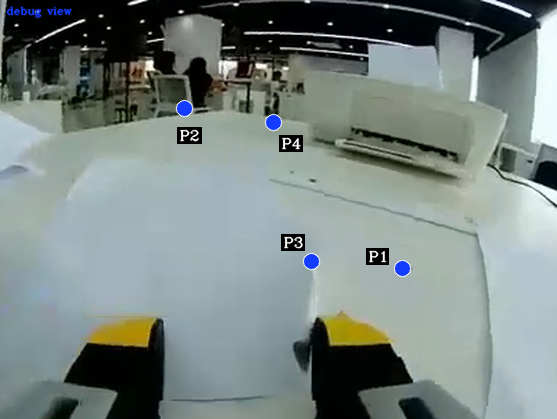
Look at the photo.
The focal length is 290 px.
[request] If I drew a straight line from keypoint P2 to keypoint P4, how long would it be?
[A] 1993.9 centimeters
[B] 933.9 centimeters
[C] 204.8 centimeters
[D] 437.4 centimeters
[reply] [C] 204.8 centimeters
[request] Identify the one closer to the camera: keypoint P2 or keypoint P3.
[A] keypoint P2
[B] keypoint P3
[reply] [B] keypoint P3
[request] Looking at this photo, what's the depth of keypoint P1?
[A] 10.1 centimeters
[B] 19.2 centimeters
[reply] [B] 19.2 centimeters
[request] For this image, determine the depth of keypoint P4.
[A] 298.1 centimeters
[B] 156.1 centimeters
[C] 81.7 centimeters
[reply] [C] 81.7 centimeters
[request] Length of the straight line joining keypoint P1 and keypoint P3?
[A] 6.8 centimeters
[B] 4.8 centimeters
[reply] [A] 6.8 centimeters
